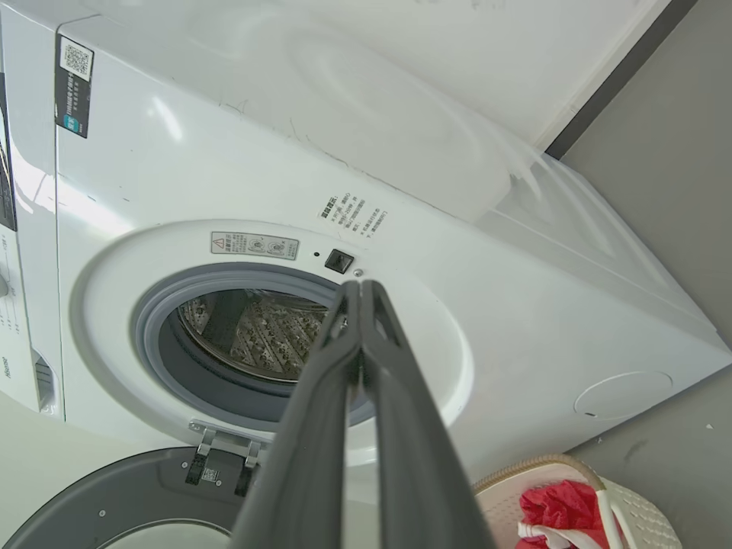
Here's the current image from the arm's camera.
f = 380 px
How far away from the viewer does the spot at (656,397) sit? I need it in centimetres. The depth is 46.9 cm.
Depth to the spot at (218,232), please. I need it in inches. Depth: 13.4 in.
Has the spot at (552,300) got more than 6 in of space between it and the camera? Yes.
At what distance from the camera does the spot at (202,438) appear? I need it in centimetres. About 59.9 cm.
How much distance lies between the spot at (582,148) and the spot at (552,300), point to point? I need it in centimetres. About 64.7 cm.
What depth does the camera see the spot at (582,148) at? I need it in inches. 33.1 in.
